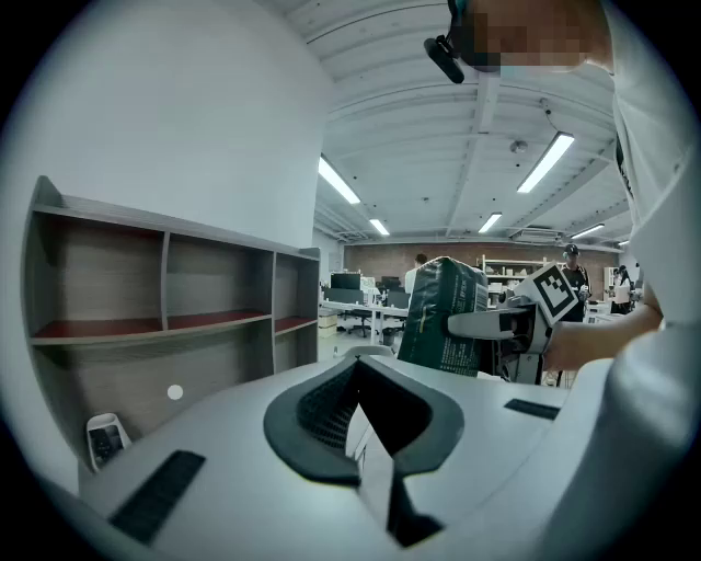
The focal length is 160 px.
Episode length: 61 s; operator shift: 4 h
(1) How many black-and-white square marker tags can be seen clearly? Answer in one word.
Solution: One
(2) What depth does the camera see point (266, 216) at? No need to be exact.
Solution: 0.6 meters
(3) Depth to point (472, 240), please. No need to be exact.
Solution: 4.3 meters
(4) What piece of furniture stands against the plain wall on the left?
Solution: A shelf unit with open compartments
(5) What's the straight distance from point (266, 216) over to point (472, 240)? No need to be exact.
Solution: 5.5 meters
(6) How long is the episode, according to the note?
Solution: The episode is 61 seconds long.
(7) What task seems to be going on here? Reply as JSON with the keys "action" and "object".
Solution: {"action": "picking up or placing with a gripper", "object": "dark green package"}
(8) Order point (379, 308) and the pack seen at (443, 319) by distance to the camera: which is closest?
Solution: The pack seen at (443, 319)
